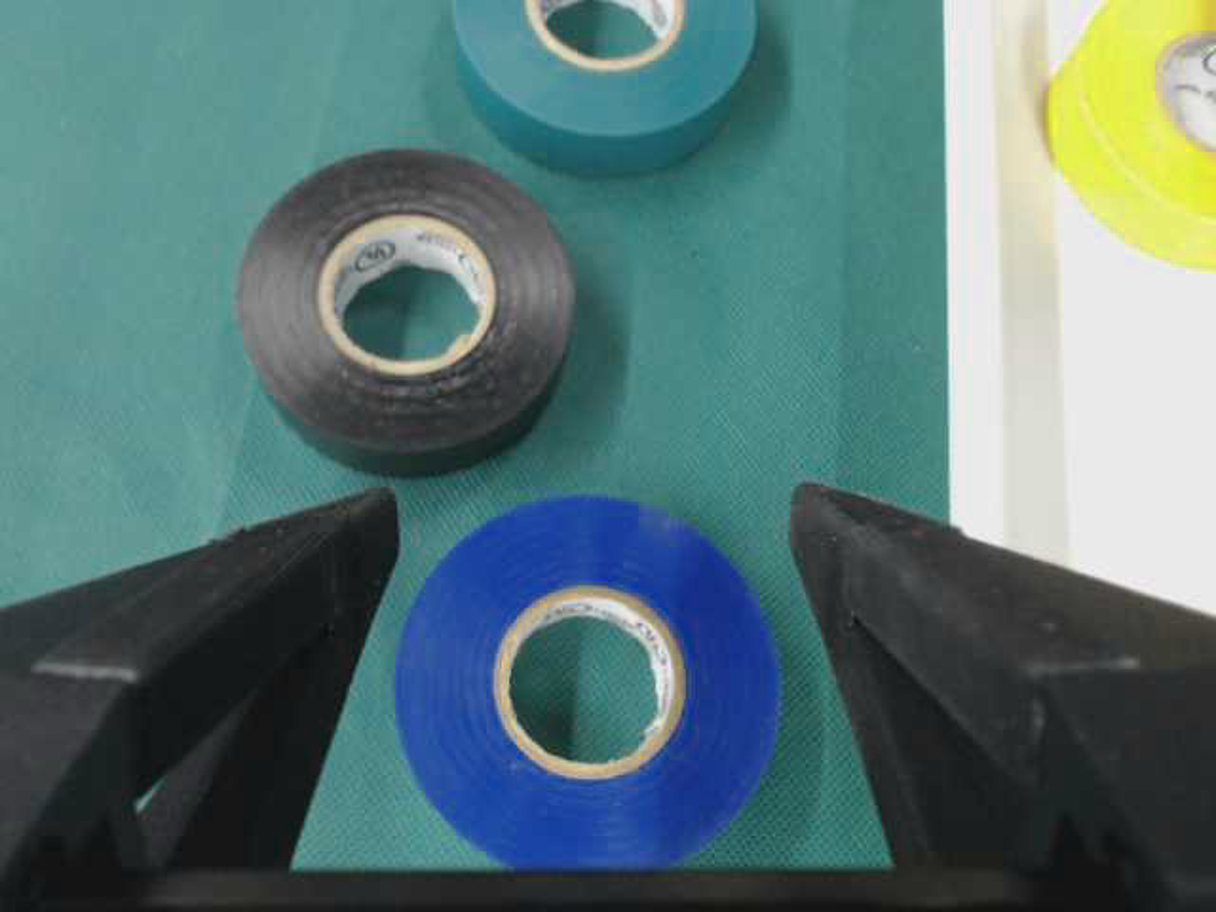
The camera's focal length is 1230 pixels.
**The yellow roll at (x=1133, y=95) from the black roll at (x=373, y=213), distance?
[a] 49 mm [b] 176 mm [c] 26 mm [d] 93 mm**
b

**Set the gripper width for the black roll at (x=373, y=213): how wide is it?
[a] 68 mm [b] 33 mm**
a

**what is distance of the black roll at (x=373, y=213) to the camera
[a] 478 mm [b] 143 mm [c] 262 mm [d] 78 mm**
c

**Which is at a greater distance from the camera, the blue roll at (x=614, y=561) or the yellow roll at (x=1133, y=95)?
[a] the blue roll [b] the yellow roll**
b

